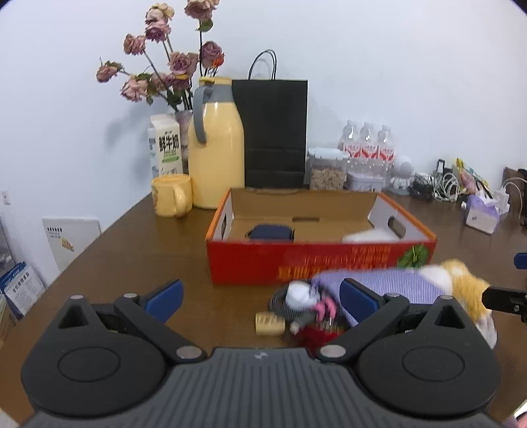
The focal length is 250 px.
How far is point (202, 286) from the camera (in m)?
0.32
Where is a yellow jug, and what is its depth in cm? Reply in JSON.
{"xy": [215, 145], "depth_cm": 52.8}
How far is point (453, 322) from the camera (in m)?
0.07
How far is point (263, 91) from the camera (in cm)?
61.3
